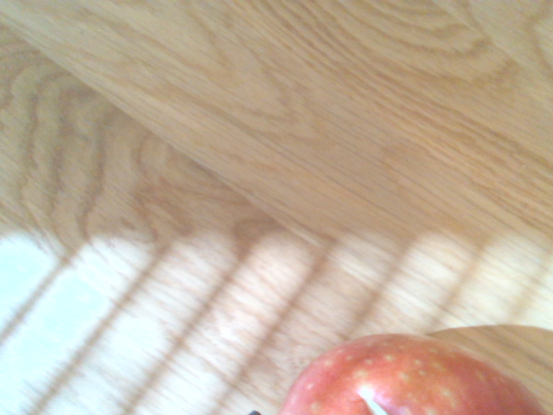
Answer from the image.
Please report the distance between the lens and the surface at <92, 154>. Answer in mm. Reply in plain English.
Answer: About 172mm from the camera.
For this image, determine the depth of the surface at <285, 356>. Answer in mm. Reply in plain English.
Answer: 168mm, roughly.
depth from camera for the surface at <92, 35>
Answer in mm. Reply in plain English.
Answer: The surface at <92, 35> sits about 179mm away.
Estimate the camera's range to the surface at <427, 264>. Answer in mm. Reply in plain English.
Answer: 179mm.
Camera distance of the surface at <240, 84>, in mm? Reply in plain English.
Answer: I'd estimate 182mm.
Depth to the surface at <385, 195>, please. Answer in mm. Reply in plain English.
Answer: Maybe 181mm.
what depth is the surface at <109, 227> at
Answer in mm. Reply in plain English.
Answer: 169mm.
